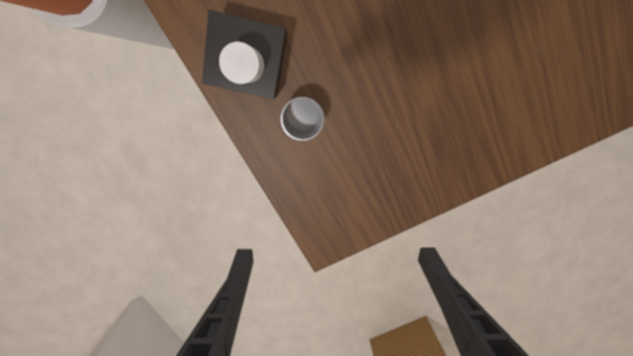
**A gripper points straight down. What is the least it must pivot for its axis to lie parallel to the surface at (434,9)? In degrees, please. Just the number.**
90

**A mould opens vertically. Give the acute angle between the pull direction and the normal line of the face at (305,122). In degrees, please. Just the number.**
0

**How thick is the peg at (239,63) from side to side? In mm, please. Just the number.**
34

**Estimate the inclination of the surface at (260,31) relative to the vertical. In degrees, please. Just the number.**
90

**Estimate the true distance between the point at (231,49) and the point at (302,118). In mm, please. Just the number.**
122

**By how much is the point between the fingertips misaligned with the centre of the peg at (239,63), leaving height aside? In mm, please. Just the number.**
103

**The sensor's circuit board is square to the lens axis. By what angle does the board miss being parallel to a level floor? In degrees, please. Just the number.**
19

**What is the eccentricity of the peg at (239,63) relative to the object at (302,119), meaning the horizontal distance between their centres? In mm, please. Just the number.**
78

